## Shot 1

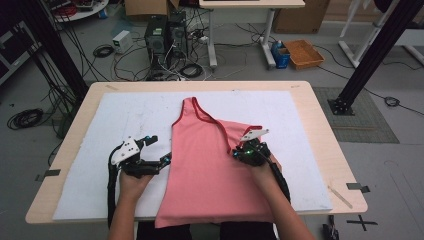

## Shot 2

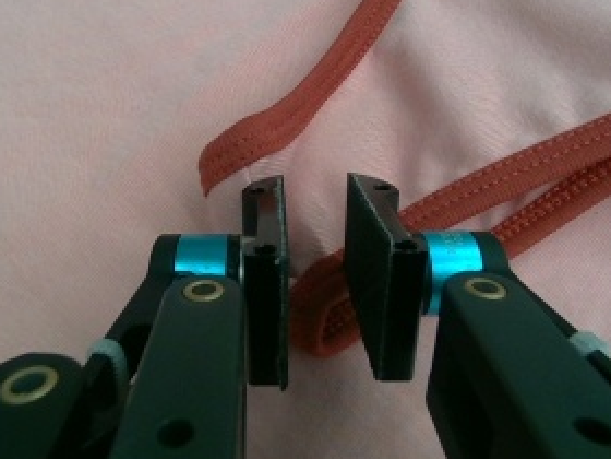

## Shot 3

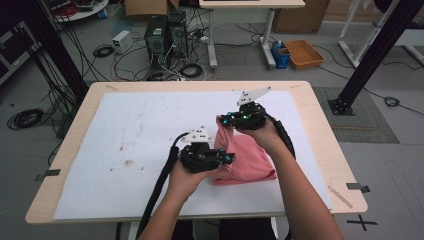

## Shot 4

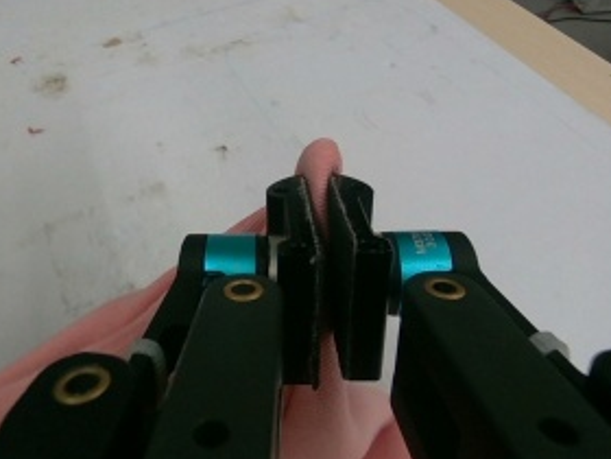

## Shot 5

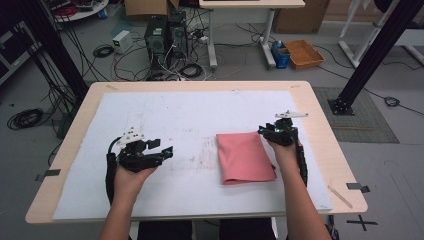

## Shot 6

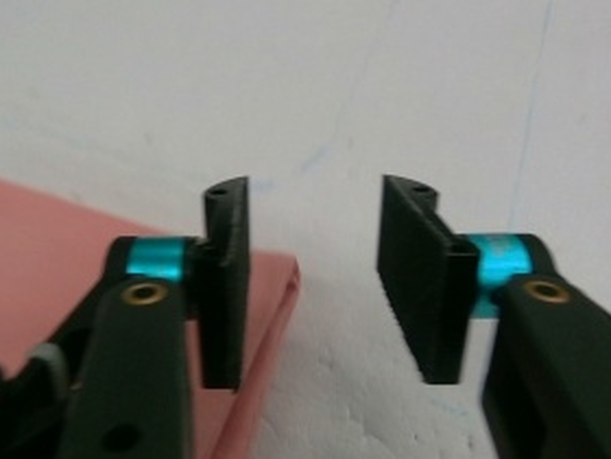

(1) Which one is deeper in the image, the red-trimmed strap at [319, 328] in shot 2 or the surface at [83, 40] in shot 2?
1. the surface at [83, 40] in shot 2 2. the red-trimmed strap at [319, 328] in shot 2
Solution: 1
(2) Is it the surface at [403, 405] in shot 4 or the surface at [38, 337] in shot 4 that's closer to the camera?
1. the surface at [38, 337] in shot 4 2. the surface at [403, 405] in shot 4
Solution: 2
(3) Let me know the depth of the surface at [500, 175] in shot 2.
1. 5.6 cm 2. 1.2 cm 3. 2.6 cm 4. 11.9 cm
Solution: 4
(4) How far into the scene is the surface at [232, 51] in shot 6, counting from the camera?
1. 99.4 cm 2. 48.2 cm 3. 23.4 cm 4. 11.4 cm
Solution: 3
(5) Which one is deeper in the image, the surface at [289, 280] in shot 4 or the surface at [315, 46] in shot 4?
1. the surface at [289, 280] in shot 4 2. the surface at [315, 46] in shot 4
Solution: 2
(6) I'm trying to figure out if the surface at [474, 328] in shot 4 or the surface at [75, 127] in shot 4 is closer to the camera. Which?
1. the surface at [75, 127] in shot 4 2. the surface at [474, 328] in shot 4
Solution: 2
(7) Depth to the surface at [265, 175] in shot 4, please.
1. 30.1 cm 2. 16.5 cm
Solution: 1
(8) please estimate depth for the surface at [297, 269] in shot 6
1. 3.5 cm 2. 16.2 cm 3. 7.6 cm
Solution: 2
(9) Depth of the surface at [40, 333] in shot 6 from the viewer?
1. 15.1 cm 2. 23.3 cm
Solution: 1
